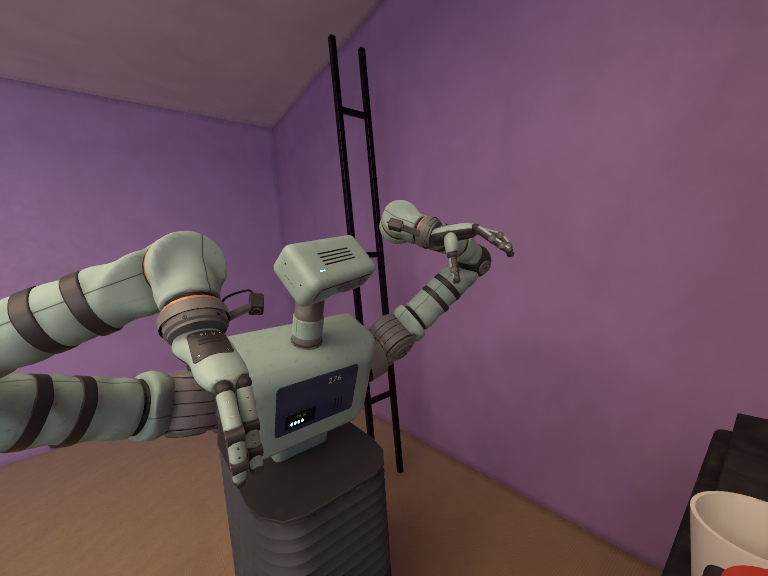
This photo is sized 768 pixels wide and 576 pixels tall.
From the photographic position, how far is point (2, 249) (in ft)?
7.281

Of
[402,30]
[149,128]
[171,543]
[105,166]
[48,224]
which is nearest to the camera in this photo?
[171,543]

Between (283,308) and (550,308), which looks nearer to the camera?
(550,308)

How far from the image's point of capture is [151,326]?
8.991 feet

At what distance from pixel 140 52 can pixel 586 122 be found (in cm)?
270.9

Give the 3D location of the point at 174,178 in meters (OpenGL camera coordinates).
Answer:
(-1.878, 0.982, -2.837)

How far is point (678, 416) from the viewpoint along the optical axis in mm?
1030

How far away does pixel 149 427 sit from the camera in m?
0.457

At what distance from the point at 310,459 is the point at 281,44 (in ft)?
8.318

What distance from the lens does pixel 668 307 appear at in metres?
1.017

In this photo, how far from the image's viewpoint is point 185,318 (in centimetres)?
30.3

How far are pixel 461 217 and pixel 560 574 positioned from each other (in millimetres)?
1481

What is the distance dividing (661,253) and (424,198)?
1088 mm

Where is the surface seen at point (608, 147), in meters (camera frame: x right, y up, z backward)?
(0.773, 0.484, -1.090)

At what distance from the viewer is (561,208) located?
4.038 feet

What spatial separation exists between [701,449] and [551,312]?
59.7 cm

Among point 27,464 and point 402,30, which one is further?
point 27,464

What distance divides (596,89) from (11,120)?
11.805 ft

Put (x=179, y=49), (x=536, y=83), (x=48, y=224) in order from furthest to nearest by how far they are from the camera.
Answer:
1. (x=48, y=224)
2. (x=179, y=49)
3. (x=536, y=83)

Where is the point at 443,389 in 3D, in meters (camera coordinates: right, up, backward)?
(0.347, -0.592, -1.846)

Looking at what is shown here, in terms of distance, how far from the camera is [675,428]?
3.410ft

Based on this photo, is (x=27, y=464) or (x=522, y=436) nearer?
(x=522, y=436)

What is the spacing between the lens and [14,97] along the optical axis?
2.250 metres
